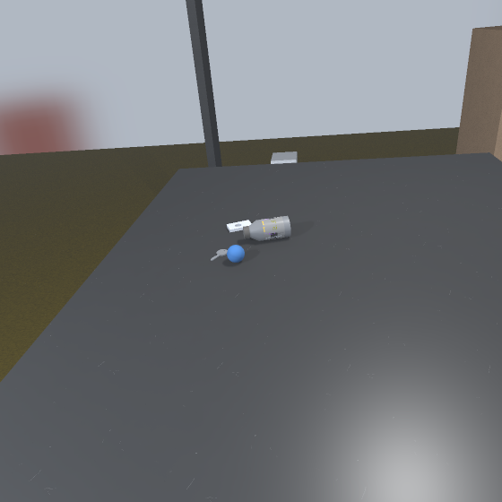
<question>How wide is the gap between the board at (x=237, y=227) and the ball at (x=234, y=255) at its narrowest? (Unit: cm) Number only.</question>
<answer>13.9</answer>
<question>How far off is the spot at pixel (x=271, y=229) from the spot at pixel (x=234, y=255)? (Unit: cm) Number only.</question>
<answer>13.2</answer>
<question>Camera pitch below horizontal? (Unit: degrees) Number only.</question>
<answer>28</answer>
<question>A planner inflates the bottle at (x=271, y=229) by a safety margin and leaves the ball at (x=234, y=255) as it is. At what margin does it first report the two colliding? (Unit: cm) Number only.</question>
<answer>6.2</answer>
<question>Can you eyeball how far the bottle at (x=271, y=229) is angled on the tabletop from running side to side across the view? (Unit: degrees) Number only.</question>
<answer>9</answer>
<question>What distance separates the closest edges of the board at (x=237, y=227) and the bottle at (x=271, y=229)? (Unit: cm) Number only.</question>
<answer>5.2</answer>
